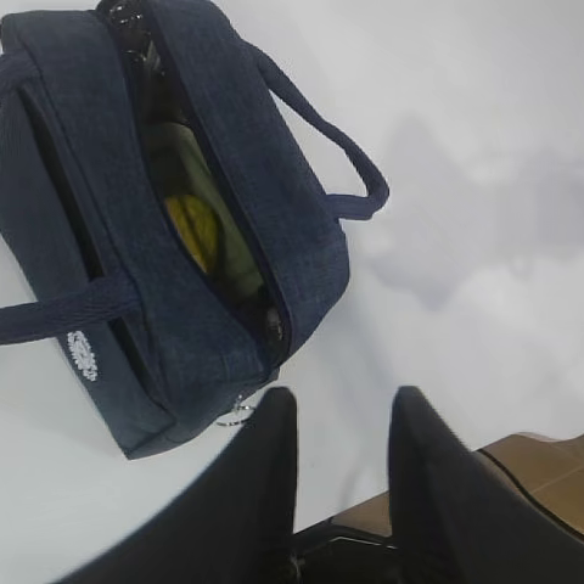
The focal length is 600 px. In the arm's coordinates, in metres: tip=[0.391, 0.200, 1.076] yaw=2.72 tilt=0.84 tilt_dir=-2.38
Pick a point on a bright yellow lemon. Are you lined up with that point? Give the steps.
Bright yellow lemon: at (196, 230)
Where the gripper would land if lowered vertically: (151, 498)
Error right in the picture ~ -0.003 m
Error up in the picture ~ 0.147 m
Picture right, in the arm's axes = (cos(yaw), sin(yaw)) = (cos(2.72), sin(2.72)) = (-0.912, 0.409)
Picture up, in the arm's axes = (-sin(yaw), cos(yaw)) = (-0.409, -0.912)
Move = error right * picture right + error up * picture up = -0.003 * (-0.912, 0.409) + 0.147 * (-0.409, -0.912) = (-0.057, -0.135) m
New position = tip + move = (0.391, 0.200) + (-0.057, -0.135) = (0.334, 0.065) m
Length of the move = sqrt((-0.057)**2 + (-0.135)**2) = 0.147 m
Lined up (within 0.02 m)? 0.147 >= 0.02, so no
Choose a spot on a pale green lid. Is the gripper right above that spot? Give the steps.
Pale green lid: at (177, 151)
Where the gripper would land if lowered vertically: (151, 498)
Error right in the picture ~ -0.019 m (measured parallel to the ground, though from here the point appears right of the landing spot)
Error up in the picture ~ 0.208 m
Picture right, in the arm's axes = (cos(yaw), sin(yaw)) = (cos(2.72), sin(2.72)) = (-0.912, 0.409)
Picture up, in the arm's axes = (-sin(yaw), cos(yaw)) = (-0.409, -0.912)
Move = error right * picture right + error up * picture up = -0.019 * (-0.912, 0.409) + 0.208 * (-0.409, -0.912) = (-0.068, -0.197) m
New position = tip + move = (0.391, 0.200) + (-0.068, -0.197) = (0.323, 0.003) m
Length of the move = sqrt((-0.068)**2 + (-0.197)**2) = 0.208 m
Lined up (within 0.02 m)? 0.208 >= 0.02, so no
